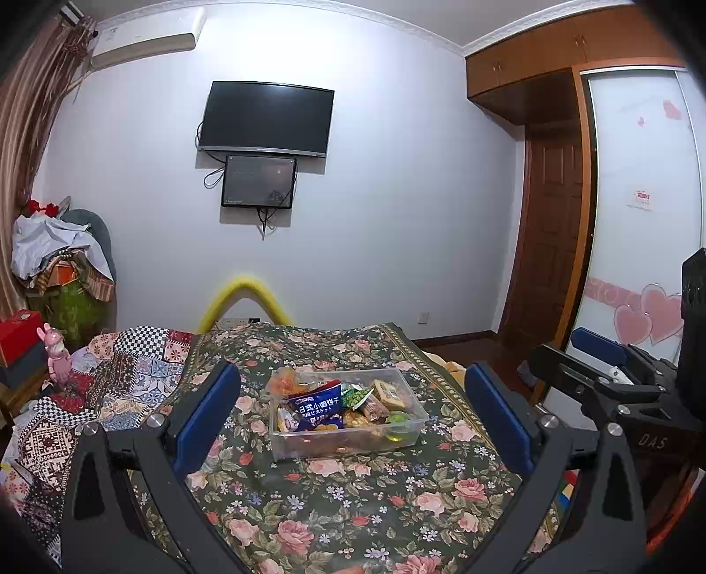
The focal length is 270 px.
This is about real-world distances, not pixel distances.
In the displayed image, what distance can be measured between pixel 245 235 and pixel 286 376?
122.5cm

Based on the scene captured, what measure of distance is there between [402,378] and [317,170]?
1324 millimetres

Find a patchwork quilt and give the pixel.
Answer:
(110, 379)

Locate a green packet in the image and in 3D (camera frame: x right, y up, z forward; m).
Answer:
(358,398), at (0.009, -0.184, 0.419)

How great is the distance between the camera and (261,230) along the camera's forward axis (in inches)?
57.67

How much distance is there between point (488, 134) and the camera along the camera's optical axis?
178.4 centimetres

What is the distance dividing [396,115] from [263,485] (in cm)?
191.1

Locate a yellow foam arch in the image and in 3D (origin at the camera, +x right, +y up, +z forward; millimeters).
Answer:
[242,300], at (-663, -89, 1524)

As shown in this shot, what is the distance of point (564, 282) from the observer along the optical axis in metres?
1.602

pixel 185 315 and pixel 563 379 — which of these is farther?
pixel 185 315

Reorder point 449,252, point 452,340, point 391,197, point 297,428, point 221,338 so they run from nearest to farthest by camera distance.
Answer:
point 297,428
point 221,338
point 391,197
point 449,252
point 452,340

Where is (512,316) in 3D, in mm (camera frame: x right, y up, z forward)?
(1418, -279, 2123)

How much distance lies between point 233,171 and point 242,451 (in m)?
1.329

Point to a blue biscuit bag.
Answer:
(317, 408)

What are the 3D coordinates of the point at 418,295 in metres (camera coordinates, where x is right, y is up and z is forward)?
(0.476, -0.070, 1.955)

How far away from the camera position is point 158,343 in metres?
0.806

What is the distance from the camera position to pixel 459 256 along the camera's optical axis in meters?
1.985

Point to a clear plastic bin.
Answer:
[353, 441]

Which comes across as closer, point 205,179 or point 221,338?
point 221,338

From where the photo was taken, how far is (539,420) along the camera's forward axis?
2.55 inches

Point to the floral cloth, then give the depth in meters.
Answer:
[343,507], 0.279 meters

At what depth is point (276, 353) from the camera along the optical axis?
66.7cm

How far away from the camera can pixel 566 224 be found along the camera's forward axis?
155.3 centimetres
